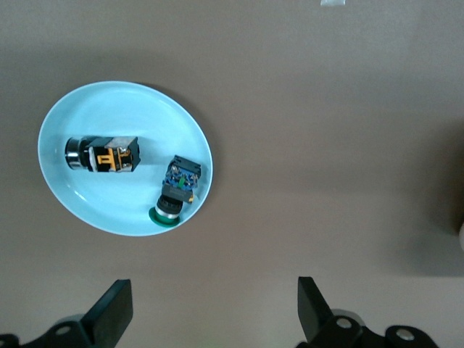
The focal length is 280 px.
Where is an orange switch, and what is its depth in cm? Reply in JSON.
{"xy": [105, 154], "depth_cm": 28.2}
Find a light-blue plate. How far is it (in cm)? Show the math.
Location: (123, 97)
Edge pixels: (39, 130), (210, 187)
Apparent span = √((210 − 39)² + (187 − 130)²) = 180 px
Actual span ≈ 18.6 cm
Distance from the camera = focal length × actual span ÷ apparent span = 280 × 18.6 ÷ 180 = 28.9 cm
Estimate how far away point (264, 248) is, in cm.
39.7
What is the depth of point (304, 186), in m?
0.357
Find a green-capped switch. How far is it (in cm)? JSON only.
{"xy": [175, 192], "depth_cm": 31.2}
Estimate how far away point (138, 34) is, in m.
0.269
